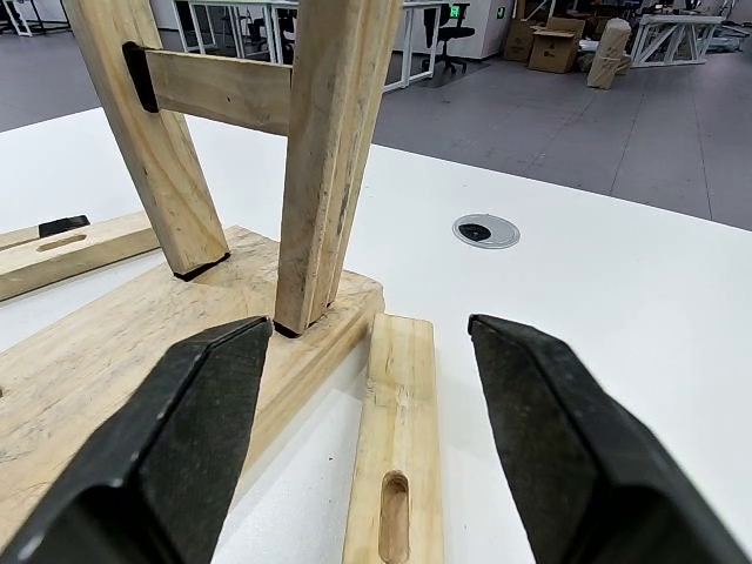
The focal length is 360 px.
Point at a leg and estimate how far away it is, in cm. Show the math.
Location: (155, 141)
Edge pixels: (118, 140), (184, 119)
Size in pixels = sqrt((184 - 118)^2 + (140 - 119)^2) = 69 px
Real size ≈ 3.5 cm
Distance = focal length * real size / size in pixels = 360 * 3.5 / 69 = 18.3 cm
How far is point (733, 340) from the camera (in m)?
0.225
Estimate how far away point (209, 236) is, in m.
0.230
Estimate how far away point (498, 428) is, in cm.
8.4
